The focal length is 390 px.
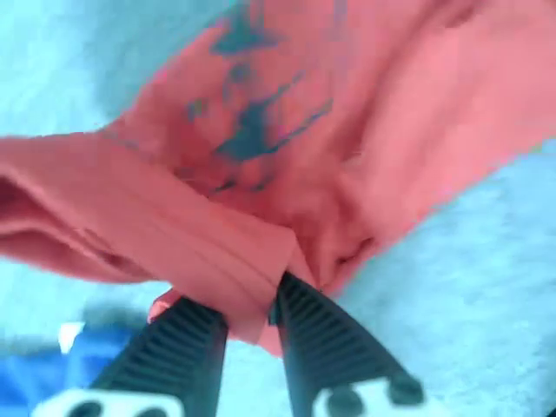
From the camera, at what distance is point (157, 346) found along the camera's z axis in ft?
0.301

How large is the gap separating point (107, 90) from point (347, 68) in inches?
4.33

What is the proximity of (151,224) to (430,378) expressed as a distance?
0.196 meters

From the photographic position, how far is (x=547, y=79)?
16.1 centimetres

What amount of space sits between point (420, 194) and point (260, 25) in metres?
0.101

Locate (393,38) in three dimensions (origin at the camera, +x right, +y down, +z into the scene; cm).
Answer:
(4.8, -7.0, 16.0)

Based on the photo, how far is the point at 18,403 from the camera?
0.734 ft

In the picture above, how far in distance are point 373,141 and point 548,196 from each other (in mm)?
96

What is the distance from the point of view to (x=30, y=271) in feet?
0.709

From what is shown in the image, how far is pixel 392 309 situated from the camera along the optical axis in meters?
0.216

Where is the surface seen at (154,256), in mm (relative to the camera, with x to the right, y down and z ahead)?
(-34, 13, 108)

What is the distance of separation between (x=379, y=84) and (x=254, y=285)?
105 mm

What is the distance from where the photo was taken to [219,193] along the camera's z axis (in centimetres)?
17.8

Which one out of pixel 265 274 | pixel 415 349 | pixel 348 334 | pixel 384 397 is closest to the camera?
pixel 384 397

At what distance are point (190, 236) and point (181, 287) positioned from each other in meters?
0.014

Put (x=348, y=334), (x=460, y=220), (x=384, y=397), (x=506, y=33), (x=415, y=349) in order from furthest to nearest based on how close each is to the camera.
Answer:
(x=415, y=349)
(x=460, y=220)
(x=506, y=33)
(x=348, y=334)
(x=384, y=397)

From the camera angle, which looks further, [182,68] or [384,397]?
[182,68]

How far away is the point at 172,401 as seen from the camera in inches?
2.96

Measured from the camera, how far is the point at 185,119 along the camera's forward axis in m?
0.173

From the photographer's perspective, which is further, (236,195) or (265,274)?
(236,195)

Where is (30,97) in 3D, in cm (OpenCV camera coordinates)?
(-11.5, -5.3, 18.5)

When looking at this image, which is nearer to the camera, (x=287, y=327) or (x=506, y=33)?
(x=287, y=327)

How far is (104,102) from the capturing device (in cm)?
18.4
